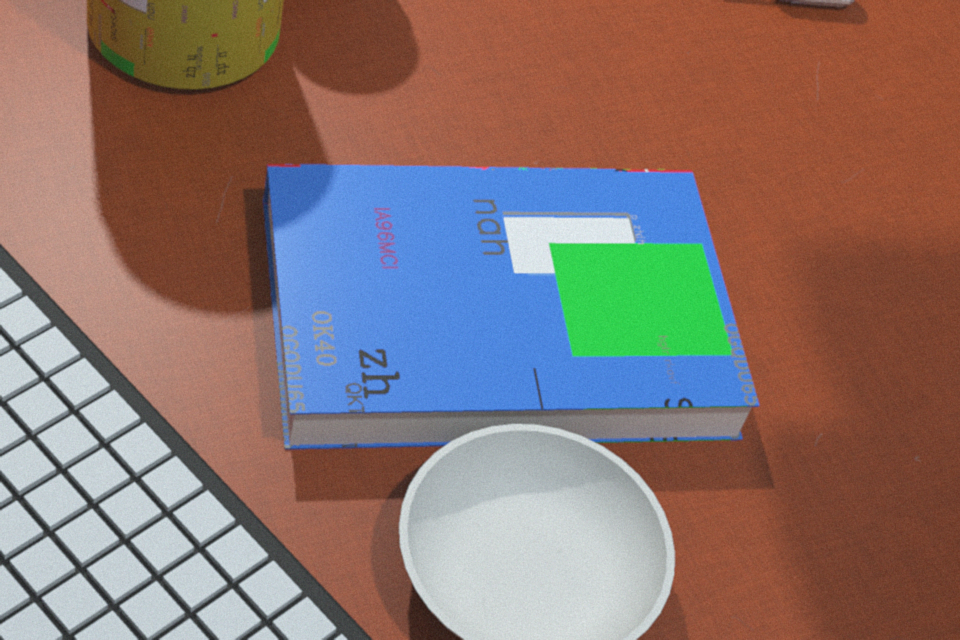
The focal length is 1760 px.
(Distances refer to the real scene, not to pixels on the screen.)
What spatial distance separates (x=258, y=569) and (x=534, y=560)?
107 millimetres

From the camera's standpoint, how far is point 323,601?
63.7 centimetres

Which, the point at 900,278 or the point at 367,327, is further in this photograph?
the point at 900,278

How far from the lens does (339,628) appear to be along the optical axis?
2.070 feet

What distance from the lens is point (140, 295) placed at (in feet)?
2.381

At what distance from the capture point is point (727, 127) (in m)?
0.849

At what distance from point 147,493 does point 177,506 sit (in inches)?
0.48

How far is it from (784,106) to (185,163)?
0.295 metres

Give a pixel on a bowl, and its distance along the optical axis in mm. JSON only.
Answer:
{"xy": [536, 538], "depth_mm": 681}

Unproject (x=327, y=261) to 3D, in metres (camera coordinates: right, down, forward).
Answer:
(-0.062, -0.024, 0.722)

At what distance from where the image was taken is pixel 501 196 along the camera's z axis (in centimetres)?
76.1

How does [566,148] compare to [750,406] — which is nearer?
[750,406]

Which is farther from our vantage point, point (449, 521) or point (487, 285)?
point (487, 285)

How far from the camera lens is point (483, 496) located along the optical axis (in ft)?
2.252

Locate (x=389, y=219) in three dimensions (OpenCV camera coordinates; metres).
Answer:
(-0.038, -0.042, 0.742)

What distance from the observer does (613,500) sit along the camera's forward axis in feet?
2.255

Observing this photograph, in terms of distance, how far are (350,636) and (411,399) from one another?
10.1cm

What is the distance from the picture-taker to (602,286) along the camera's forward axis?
29.09 inches
